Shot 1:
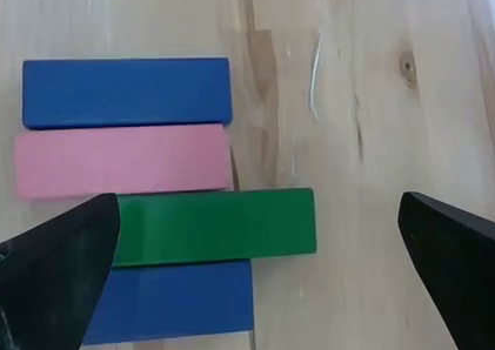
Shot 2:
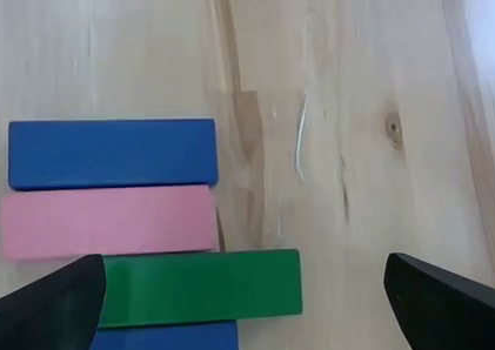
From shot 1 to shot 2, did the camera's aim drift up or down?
up
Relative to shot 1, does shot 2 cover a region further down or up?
up
